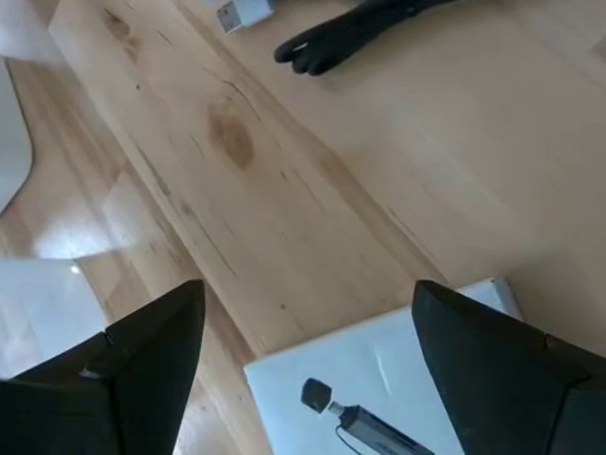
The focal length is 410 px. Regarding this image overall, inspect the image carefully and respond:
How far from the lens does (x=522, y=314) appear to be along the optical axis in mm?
146

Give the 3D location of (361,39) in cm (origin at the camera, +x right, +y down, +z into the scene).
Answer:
(2.3, -7.4, 16.3)

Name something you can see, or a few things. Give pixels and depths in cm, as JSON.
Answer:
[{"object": "white card", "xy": [404, 387], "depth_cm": 15.1}]

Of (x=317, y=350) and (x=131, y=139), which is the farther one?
(x=131, y=139)

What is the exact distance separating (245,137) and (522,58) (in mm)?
122

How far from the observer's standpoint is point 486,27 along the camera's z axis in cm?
15.5

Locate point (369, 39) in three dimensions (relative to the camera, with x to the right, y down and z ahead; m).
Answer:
(0.026, -0.075, 0.165)

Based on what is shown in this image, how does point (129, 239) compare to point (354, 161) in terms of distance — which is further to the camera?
point (129, 239)

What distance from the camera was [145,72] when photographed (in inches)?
9.60

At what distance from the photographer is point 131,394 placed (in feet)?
0.20

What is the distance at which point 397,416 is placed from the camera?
0.502ft

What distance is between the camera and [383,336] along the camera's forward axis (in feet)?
0.51

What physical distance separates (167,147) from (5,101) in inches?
7.24

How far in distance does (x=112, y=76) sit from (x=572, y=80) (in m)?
0.25

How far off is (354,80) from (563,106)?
79mm

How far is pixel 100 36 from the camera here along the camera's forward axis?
266 millimetres

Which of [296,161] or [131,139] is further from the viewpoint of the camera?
[131,139]

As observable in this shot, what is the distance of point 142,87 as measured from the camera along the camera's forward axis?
0.25 metres
